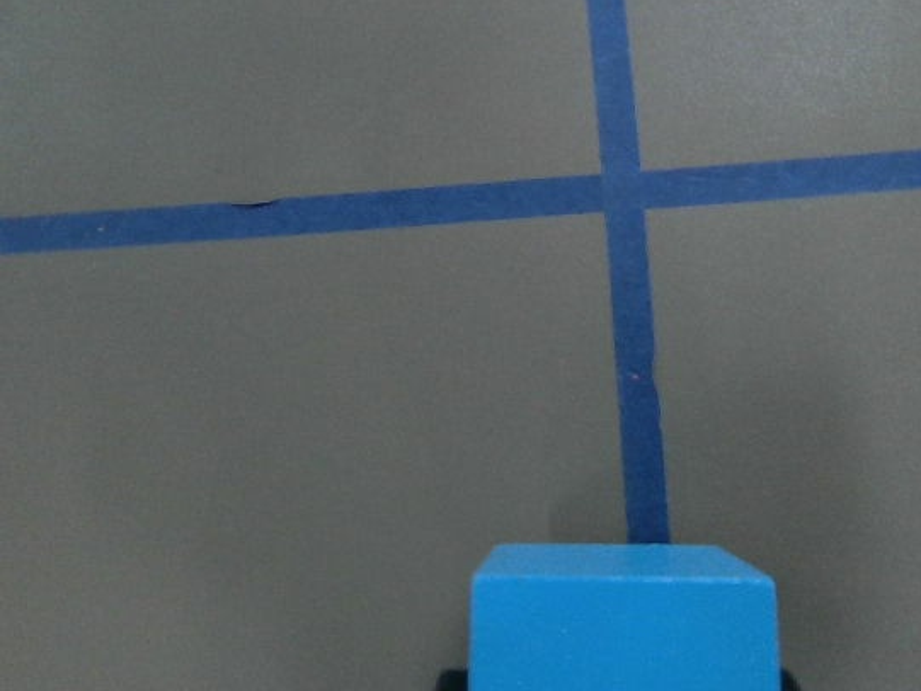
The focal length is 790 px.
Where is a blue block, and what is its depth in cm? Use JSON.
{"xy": [640, 615], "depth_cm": 12.7}
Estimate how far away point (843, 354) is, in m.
0.188
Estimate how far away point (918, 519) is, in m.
0.181
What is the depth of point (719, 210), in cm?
19.5
